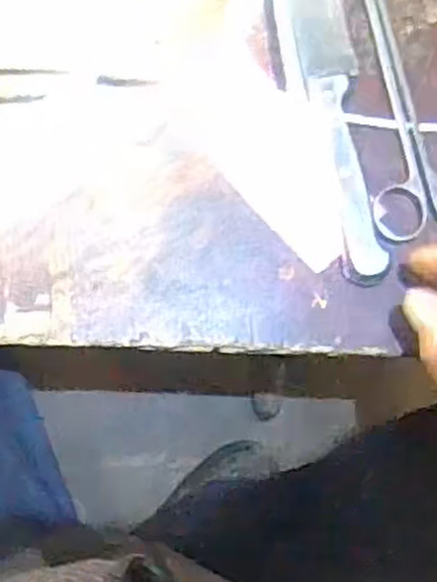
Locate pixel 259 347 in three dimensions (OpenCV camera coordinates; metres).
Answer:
(0.023, 0.032, 0.426)

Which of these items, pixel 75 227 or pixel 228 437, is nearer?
pixel 75 227

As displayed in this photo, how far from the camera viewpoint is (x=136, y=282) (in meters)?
0.42

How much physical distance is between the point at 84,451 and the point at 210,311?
64.2 cm

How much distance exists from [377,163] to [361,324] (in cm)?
8.9

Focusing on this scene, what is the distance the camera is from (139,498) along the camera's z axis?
99.2cm

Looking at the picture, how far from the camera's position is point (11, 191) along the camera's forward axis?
0.42 meters

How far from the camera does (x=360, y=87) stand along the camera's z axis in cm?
44.5

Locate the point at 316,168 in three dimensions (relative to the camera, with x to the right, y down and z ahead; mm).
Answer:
(54, -67, 436)

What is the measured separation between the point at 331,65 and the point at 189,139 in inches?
3.50

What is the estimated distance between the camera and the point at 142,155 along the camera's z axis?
43.7cm

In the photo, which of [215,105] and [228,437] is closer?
[215,105]

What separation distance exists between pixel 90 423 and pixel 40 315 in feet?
2.05

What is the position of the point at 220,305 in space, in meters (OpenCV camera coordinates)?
(0.001, 0.009, 0.424)

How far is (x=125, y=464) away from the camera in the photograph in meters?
1.00

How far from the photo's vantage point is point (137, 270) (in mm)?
423

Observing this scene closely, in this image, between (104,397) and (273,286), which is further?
(104,397)

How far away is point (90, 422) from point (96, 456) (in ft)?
0.15

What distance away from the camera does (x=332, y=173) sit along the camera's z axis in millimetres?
434

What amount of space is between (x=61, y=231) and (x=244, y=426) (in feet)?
2.03

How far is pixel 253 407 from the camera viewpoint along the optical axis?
0.99 meters
